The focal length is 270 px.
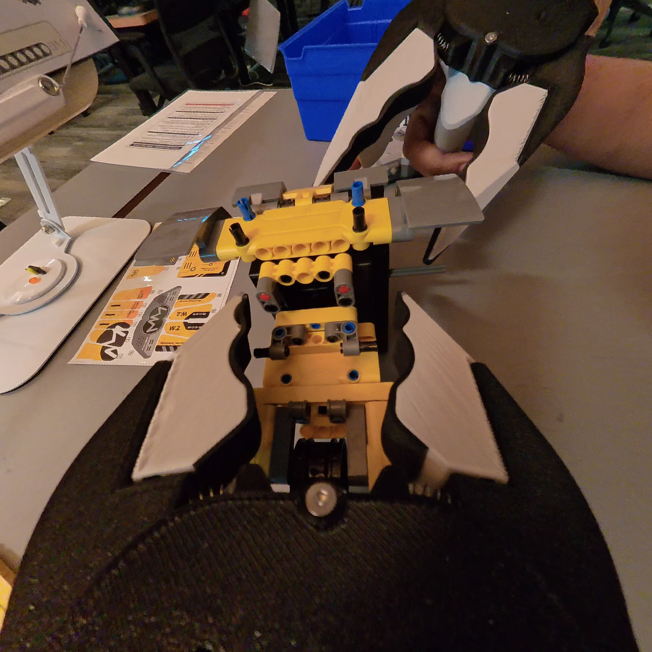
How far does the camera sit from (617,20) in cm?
232.8

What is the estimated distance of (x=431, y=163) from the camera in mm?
208

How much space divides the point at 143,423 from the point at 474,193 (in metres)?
0.174

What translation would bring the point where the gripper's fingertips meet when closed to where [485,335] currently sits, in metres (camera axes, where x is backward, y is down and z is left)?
(-0.054, 0.022, -0.120)

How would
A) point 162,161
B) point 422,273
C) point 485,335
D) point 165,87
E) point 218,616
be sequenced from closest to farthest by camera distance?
point 218,616
point 422,273
point 485,335
point 162,161
point 165,87

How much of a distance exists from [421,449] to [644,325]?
243 millimetres

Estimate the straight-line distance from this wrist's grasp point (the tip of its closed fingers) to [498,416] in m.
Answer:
0.100

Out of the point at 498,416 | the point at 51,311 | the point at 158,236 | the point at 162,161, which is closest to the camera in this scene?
the point at 498,416

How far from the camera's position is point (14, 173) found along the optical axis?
226.3cm

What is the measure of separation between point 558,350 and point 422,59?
0.666 ft

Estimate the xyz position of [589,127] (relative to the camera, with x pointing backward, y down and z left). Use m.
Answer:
(-0.241, -0.175, -0.232)

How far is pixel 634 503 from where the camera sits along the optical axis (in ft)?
0.475

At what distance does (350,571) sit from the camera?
4.3 centimetres

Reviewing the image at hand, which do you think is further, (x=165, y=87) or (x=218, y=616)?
(x=165, y=87)

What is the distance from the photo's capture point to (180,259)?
0.977 ft

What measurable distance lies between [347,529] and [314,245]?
0.100 meters

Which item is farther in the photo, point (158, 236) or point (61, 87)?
point (61, 87)

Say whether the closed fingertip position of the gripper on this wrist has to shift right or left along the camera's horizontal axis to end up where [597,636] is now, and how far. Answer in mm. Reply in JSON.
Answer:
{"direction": "right", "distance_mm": 40}

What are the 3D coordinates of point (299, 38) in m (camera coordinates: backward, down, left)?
(-0.340, -0.357, 0.033)

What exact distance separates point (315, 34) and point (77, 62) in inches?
11.51

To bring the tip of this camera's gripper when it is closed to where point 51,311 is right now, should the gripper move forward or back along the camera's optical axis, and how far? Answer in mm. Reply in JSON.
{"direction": "forward", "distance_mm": 121}

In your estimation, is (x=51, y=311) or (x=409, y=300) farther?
(x=51, y=311)

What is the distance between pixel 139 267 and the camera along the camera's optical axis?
0.300 metres

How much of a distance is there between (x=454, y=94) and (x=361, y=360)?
0.596 feet

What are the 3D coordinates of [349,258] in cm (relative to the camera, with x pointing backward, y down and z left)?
(-11.7, -2.9, -1.0)

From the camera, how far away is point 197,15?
148.5 cm

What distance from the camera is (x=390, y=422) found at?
0.073 m
